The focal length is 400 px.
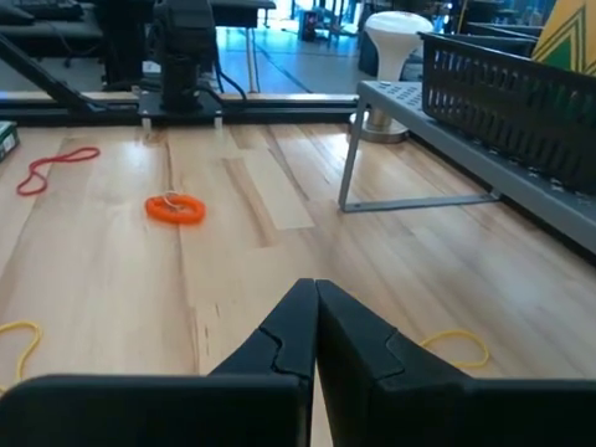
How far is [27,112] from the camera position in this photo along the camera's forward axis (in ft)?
1.815

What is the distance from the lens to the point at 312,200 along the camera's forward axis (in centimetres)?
45.9

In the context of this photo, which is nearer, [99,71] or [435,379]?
[435,379]

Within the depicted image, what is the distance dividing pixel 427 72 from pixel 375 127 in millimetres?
374

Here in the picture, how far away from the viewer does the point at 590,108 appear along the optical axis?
18.5 cm

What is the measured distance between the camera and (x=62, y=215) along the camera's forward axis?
14.92 inches

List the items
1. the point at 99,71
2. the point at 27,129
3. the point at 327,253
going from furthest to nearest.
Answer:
the point at 99,71 → the point at 27,129 → the point at 327,253

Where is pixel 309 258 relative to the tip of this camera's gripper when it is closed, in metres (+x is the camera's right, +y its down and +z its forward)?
(0.004, 0.013, 0.255)

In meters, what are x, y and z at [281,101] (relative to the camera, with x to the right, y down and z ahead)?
(-0.030, -0.217, 0.715)

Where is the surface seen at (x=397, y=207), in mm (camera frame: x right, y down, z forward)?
(113, -18, 461)

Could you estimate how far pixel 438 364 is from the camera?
65 mm

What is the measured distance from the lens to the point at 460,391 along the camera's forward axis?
0.120 feet

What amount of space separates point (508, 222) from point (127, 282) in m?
0.404

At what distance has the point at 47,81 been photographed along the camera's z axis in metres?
0.535

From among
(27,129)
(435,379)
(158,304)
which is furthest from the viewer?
(27,129)

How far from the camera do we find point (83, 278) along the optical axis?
310 millimetres

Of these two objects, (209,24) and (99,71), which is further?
(99,71)

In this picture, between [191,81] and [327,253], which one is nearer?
[327,253]

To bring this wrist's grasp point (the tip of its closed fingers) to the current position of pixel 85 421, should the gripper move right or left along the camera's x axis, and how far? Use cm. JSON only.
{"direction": "left", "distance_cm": 2.6}

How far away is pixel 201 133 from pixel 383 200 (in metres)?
0.295

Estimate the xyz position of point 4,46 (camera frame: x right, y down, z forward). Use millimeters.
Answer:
(-377, -227, 498)

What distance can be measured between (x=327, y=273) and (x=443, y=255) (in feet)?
0.404

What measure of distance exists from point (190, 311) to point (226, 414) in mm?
272

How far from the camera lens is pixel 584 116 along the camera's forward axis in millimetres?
188

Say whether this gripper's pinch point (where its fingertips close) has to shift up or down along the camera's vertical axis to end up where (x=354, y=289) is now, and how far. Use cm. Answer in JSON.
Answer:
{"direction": "down", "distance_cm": 3.5}

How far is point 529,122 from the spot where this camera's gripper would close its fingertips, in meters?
0.172

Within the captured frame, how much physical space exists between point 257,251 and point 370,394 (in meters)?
0.308
